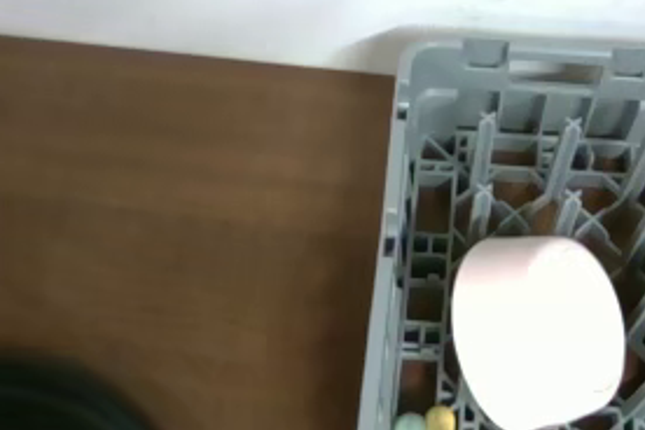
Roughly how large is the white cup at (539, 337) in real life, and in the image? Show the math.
Real span ~ 10.5 cm
Opposite edges: (509, 240), (566, 421)
Span in pixels = sqrt((566 - 509)**2 + (421 - 240)**2) = 190 px
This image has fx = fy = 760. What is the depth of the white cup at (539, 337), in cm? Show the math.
Distance = focal length * real span / span in pixels = 760 * 10.5 / 190 = 42.0 cm
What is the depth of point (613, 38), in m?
0.540
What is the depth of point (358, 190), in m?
0.574
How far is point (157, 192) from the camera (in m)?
0.580
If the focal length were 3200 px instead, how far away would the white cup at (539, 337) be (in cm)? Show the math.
Distance = focal length * real span / span in pixels = 3200 * 10.5 / 190 = 176.8 cm
